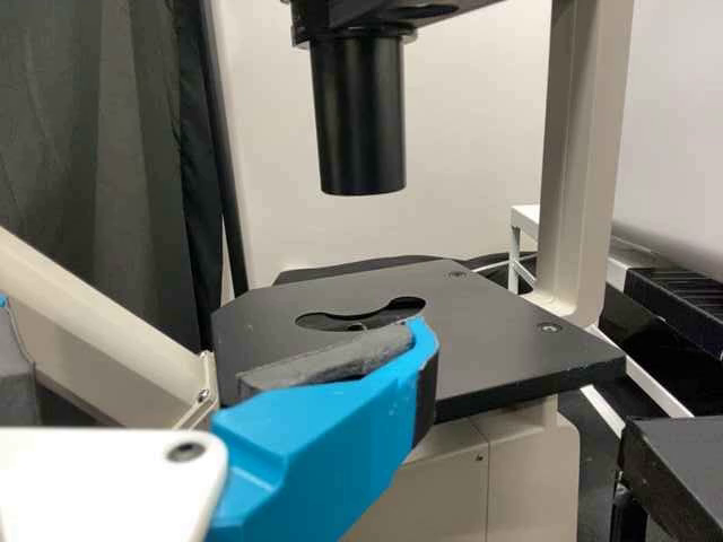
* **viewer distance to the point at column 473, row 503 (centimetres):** 28
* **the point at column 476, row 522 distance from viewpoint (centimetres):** 29
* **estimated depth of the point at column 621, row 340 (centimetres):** 46
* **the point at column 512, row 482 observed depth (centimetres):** 29
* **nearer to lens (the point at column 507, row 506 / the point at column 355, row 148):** point at column 355, row 148
